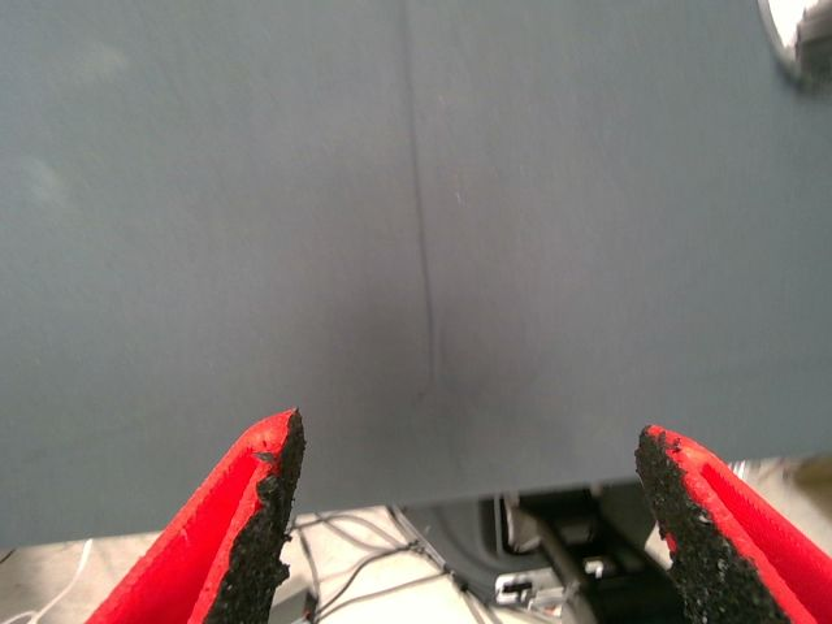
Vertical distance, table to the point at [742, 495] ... 7.3 inches
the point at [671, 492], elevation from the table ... 7.0 inches
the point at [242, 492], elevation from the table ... 7.0 inches
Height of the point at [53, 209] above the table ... 0.0 inches
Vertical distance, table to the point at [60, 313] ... 0.0 inches
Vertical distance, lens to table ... 9.7 inches
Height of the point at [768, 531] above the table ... 7.5 inches
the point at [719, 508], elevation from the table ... 7.3 inches
